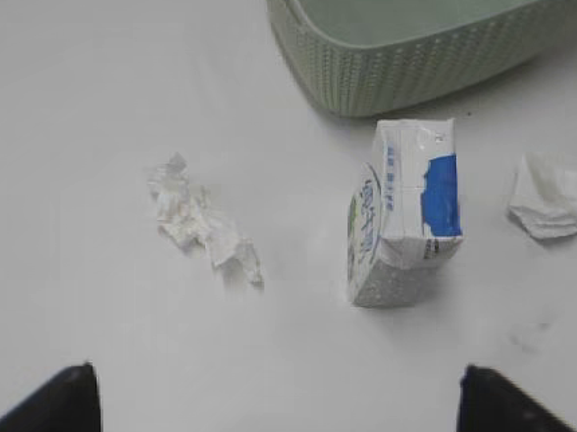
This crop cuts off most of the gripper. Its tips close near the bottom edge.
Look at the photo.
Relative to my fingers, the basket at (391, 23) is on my right.
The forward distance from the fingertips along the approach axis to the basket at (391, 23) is 39.6cm.
